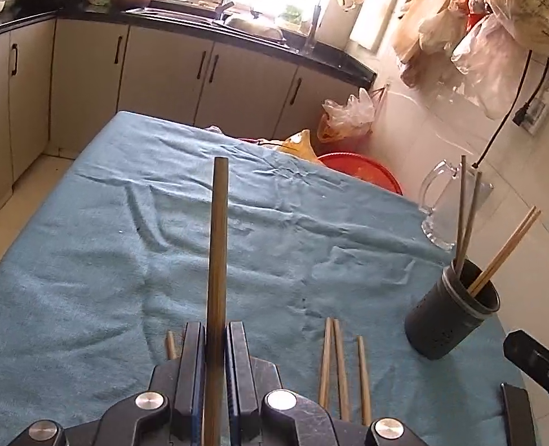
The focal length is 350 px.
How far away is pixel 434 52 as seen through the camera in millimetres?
900

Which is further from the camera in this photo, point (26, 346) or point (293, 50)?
point (293, 50)

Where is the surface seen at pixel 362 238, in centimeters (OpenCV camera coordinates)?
(13.1, 2.2, 50.4)

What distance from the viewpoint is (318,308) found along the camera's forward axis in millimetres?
363

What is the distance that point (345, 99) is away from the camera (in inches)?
58.64

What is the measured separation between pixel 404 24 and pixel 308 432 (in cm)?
134.5

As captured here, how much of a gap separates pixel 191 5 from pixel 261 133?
869mm

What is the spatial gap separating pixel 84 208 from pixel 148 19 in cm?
123.7

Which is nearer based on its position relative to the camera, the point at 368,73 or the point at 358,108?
the point at 358,108

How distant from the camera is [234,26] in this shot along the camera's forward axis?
1.42 meters

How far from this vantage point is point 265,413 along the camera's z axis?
76 millimetres

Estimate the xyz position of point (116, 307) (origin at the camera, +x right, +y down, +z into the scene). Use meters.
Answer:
(-0.134, 0.072, 0.268)

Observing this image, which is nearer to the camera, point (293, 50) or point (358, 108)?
point (358, 108)

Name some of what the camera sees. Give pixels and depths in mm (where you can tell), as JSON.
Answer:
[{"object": "red basin", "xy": [360, 166], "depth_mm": 1069}, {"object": "long wooden chopstick", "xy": [215, 251]}, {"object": "holder", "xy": [452, 319], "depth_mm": 334}, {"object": "glass mug", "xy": [442, 206]}]

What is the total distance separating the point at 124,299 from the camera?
27.8 cm

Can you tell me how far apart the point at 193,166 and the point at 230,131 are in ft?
3.66

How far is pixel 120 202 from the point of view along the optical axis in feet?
1.22

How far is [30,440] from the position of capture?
49 millimetres
